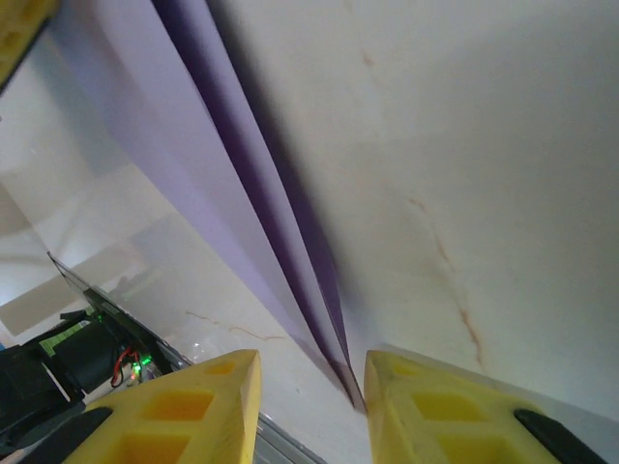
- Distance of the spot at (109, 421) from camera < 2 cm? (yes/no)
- No.
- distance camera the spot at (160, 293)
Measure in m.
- 0.230 m.
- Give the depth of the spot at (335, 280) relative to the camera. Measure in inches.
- 3.7 in.
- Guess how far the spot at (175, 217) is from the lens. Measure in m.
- 0.148 m.
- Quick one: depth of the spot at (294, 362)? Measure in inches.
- 5.6 in.
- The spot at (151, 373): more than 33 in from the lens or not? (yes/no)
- No.
